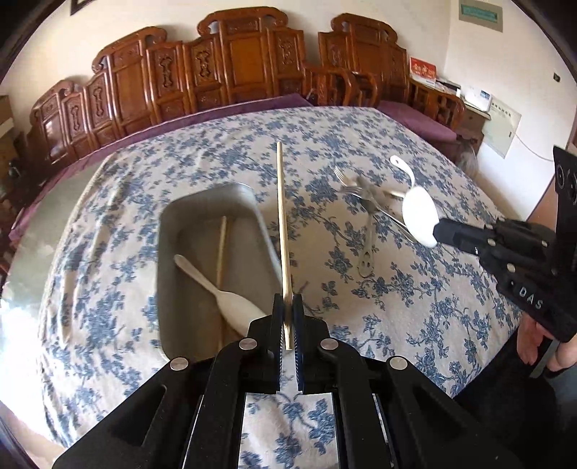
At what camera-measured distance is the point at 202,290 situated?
0.239 m

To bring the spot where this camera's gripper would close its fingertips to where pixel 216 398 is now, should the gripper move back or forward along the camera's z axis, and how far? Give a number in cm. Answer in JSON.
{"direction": "back", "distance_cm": 7.8}

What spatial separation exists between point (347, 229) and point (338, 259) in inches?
2.02

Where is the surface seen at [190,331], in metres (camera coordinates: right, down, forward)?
(-0.104, 0.091, 0.208)

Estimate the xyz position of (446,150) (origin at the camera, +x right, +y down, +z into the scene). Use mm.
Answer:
(918, -547, 954)

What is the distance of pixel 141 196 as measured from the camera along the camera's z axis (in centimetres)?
35.2

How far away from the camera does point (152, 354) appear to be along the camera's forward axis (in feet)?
0.614

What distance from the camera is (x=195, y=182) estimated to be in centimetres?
37.1

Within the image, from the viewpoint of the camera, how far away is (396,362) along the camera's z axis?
6.5 cm

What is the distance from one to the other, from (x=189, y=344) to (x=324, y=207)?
10.11 inches

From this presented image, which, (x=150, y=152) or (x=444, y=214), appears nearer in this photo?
(x=444, y=214)

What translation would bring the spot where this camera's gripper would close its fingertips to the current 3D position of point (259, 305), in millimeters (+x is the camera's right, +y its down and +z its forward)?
(-30, 29, 99)

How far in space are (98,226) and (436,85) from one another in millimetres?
2143

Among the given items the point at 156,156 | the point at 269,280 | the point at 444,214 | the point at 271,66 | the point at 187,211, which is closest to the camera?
the point at 269,280

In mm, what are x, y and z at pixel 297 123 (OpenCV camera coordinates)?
(26, -332, 541)

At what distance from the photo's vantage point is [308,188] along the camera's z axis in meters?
0.353

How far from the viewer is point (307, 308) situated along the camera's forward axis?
22.9 cm

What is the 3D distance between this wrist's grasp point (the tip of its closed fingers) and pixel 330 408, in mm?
126

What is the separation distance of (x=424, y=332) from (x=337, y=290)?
11.6 centimetres

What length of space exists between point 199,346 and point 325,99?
3.647 ft

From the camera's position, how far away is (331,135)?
493 mm

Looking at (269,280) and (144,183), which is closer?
(269,280)

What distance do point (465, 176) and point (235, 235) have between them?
0.569 m

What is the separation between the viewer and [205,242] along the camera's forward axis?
0.281 meters

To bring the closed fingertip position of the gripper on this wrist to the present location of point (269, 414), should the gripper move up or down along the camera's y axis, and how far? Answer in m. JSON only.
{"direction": "down", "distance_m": 0.119}

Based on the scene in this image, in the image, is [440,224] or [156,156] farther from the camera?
[156,156]

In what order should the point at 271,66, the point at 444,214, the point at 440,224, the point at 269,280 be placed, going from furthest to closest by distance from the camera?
the point at 271,66 → the point at 444,214 → the point at 269,280 → the point at 440,224
